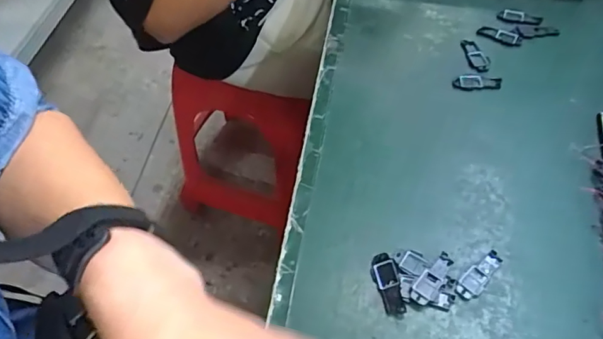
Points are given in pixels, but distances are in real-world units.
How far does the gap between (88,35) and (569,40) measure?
1.431 meters

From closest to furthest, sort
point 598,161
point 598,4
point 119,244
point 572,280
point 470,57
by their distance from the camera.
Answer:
point 119,244 → point 572,280 → point 598,161 → point 470,57 → point 598,4

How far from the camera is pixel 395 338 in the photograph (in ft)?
0.987

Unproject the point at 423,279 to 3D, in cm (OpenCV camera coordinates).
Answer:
(7.8, 7.0, 31.8)

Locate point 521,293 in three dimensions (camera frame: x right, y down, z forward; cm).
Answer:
(13.9, 7.8, 31.6)

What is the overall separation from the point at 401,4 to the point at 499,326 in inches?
12.39

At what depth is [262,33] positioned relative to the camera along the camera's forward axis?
71.2 centimetres

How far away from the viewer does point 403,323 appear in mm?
305

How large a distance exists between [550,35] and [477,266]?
25.9cm

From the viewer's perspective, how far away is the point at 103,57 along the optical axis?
1.535 metres

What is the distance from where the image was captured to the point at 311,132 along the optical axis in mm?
395

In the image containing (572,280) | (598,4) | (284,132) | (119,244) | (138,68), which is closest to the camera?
(119,244)

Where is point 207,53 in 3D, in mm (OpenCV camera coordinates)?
(-144, -178, 765)

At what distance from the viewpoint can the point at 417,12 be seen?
0.478 metres

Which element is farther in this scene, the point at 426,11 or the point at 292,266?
the point at 426,11

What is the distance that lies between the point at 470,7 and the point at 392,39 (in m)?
0.091

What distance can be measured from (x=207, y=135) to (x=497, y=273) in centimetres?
109.5

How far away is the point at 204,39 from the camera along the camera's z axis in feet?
2.445

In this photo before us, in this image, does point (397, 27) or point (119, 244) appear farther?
point (397, 27)

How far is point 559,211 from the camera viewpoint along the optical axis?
348 mm

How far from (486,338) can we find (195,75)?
0.671m

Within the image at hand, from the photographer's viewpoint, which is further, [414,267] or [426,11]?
[426,11]

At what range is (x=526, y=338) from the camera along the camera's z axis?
0.299m
